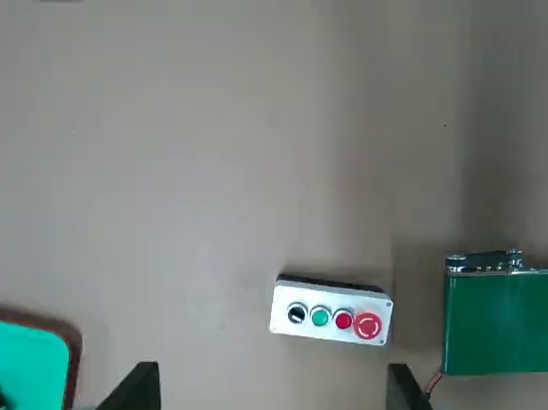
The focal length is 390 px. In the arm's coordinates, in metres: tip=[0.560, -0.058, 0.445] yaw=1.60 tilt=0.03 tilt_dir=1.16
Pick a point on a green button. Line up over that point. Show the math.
Green button: pixel (320, 317)
Going straight down, the gripper lands at: (287, 236)
Gap right in the picture ≈ 0.046 m
Gap up in the picture ≈ -0.106 m
Picture right, in the arm's axes = (cos(yaw), sin(yaw)) = (cos(1.60), sin(1.60)) = (-0.029, 1.000)
Picture up, in the arm's axes = (-sin(yaw), cos(yaw)) = (-1.000, -0.029)
Move = gap right × picture right + gap up × picture up = 0.046 × (-0.029, 1.000) + (-0.106) × (-1.000, -0.029) = (0.105, 0.049) m
Goal = tip + move = (0.560, -0.058) + (0.105, 0.049) = (0.665, -0.009) m
Distance to move = √(0.105² + 0.049²) = 0.116 m
Already lined up (within 0.02 m)? 0.116 ≥ 0.02, so no
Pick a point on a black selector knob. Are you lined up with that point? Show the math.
Black selector knob: pixel (296, 310)
Going straight down, the gripper lands at: (287, 236)
Gap right in the picture ≈ 0.012 m
Gap up in the picture ≈ -0.096 m
Picture right, in the arm's axes = (cos(yaw), sin(yaw)) = (cos(1.60), sin(1.60)) = (-0.029, 1.000)
Picture up, in the arm's axes = (-sin(yaw), cos(yaw)) = (-1.000, -0.029)
Move = gap right × picture right + gap up × picture up = 0.012 × (-0.029, 1.000) + (-0.096) × (-1.000, -0.029) = (0.096, 0.015) m
Goal = tip + move = (0.560, -0.058) + (0.096, 0.015) = (0.656, -0.043) m
Distance to move = √(0.096² + 0.015²) = 0.097 m
Lined up (within 0.02 m)? 0.097 ≥ 0.02, so no
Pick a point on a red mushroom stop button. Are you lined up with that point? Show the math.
Red mushroom stop button: pixel (367, 325)
Going straight down, the gripper lands at: (287, 236)
Gap right in the picture ≈ 0.110 m
Gap up in the picture ≈ -0.115 m
Picture right, in the arm's axes = (cos(yaw), sin(yaw)) = (cos(1.60), sin(1.60)) = (-0.029, 1.000)
Picture up, in the arm's axes = (-sin(yaw), cos(yaw)) = (-1.000, -0.029)
Move = gap right × picture right + gap up × picture up = 0.110 × (-0.029, 1.000) + (-0.115) × (-1.000, -0.029) = (0.112, 0.113) m
Goal = tip + move = (0.560, -0.058) + (0.112, 0.113) = (0.672, 0.055) m
Distance to move = √(0.112² + 0.113²) = 0.159 m
Lined up (within 0.02 m)? 0.159 ≥ 0.02, so no
